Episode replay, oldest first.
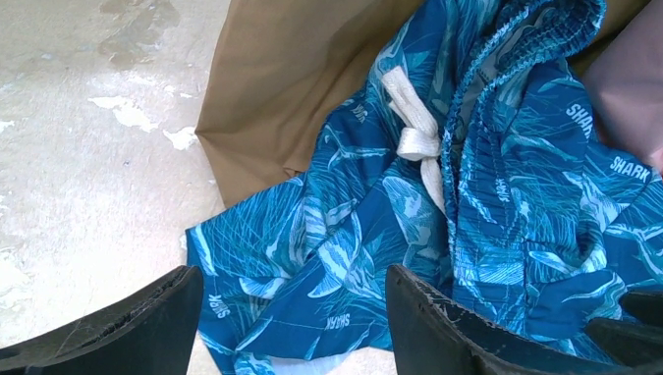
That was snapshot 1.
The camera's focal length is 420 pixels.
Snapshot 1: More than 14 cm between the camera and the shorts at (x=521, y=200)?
Yes.
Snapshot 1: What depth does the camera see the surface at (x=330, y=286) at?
Approx. 25.2 cm.
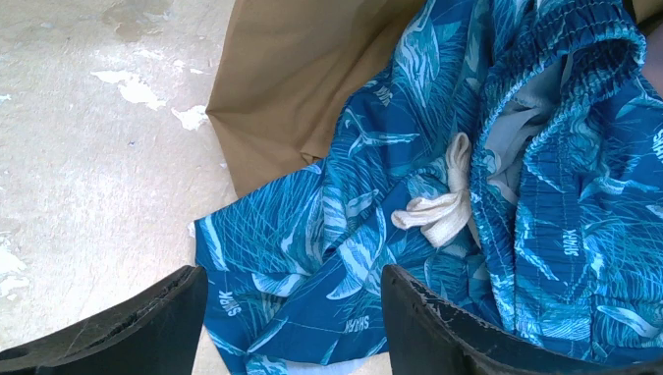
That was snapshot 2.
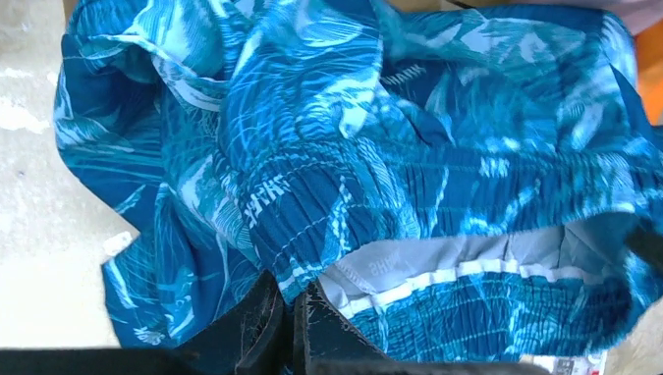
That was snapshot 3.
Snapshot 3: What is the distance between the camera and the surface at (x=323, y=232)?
Approx. 12.2 cm.
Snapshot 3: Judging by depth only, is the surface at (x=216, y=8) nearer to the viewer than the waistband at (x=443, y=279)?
Yes.
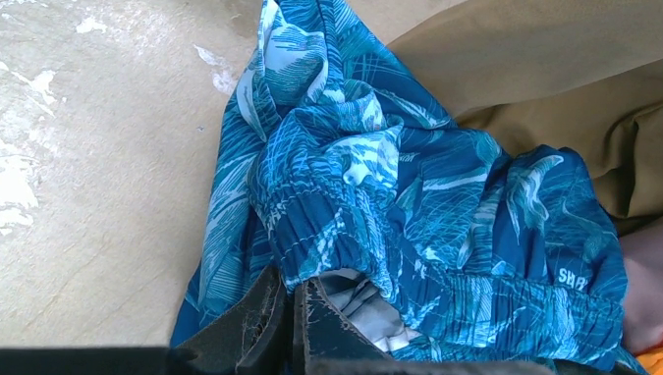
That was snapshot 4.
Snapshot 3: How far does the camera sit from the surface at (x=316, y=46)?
Approx. 15.1 cm.
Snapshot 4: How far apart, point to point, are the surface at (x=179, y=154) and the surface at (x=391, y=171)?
Approx. 12.3 cm.
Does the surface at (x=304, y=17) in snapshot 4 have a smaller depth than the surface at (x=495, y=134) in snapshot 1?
Yes.
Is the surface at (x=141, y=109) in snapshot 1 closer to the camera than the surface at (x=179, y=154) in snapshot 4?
No.
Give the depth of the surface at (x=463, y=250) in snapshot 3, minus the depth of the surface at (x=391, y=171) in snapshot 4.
7.8 cm.
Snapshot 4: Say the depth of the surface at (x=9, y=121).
Approx. 19.3 cm.
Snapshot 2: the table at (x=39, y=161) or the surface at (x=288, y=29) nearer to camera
The surface at (x=288, y=29).
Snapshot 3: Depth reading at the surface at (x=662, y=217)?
Approx. 18.2 cm.
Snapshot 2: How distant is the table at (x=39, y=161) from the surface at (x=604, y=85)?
Approx. 30.2 cm.
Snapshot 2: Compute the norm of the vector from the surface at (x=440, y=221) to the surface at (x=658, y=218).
Approx. 11.6 cm.
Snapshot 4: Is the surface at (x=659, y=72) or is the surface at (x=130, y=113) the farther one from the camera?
The surface at (x=659, y=72).
